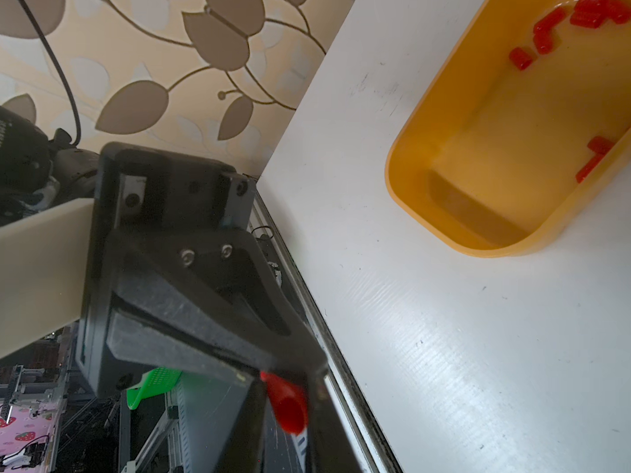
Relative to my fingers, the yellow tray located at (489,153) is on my right.
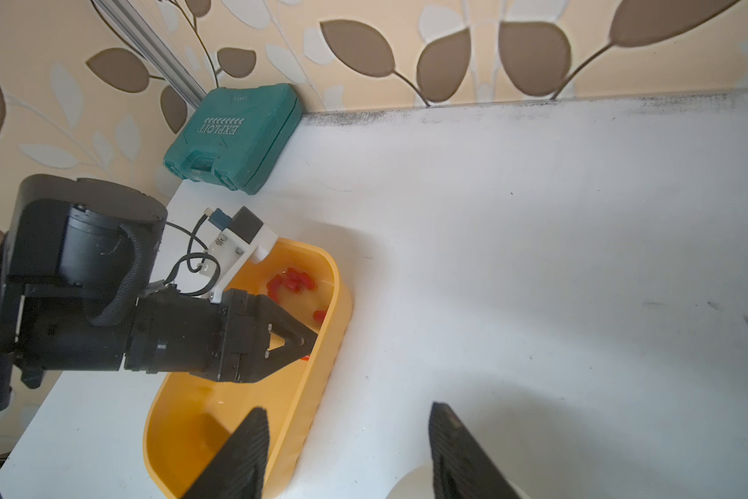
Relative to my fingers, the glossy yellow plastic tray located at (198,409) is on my left.
